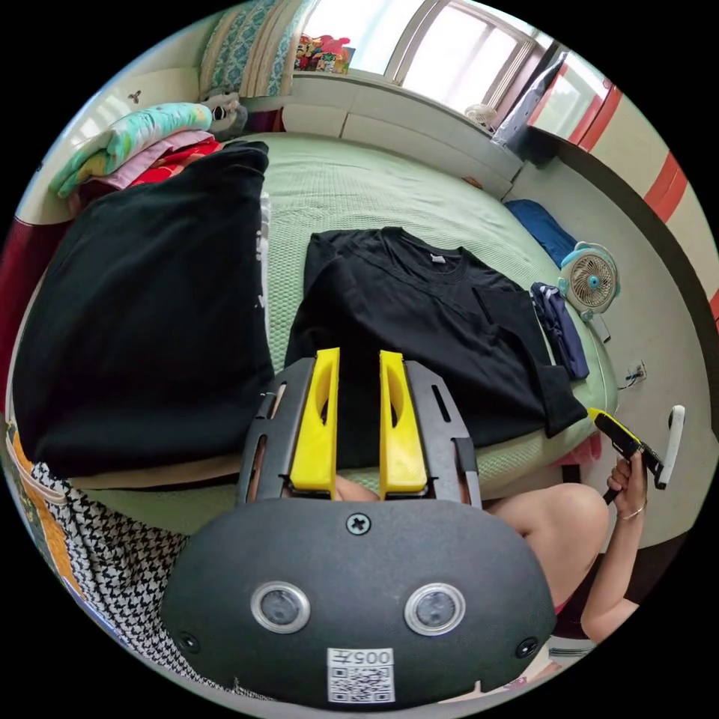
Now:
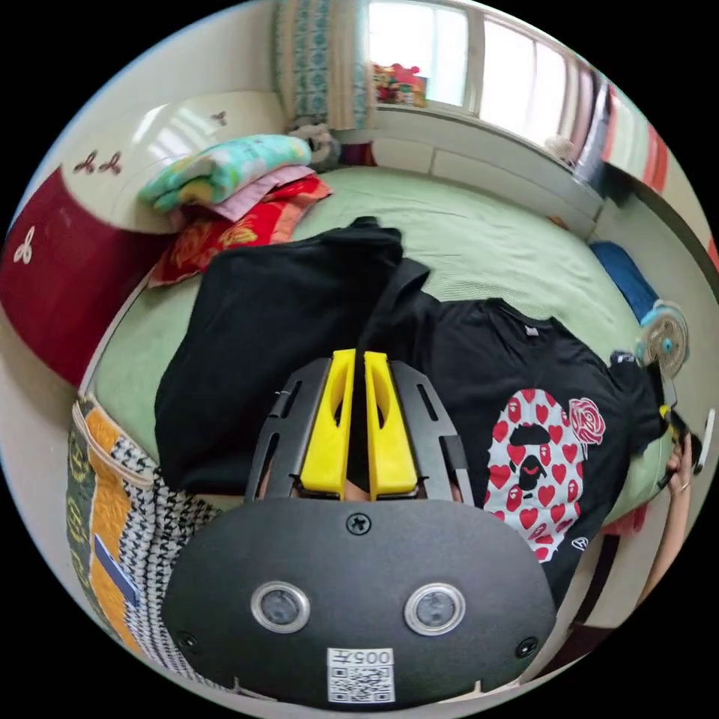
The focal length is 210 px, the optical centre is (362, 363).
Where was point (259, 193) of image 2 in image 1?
[150, 159]
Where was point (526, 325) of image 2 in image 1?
[430, 253]
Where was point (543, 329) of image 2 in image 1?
[451, 257]
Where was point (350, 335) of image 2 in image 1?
[193, 244]
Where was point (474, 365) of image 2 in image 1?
[370, 288]
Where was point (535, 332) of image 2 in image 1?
[441, 259]
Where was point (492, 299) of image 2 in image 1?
[389, 229]
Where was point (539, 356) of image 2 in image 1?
[449, 282]
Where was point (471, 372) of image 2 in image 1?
[367, 296]
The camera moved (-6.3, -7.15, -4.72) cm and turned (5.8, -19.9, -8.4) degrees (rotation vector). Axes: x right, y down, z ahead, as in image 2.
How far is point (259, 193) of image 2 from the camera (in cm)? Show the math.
Match in image 1: (150, 159)
Lens distortion: too large to triangulate
Depth by eye: about 43.1 cm
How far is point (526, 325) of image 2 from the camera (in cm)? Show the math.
Match in image 1: (430, 253)
Lens distortion: too large to triangulate
Depth by eye: about 37.4 cm
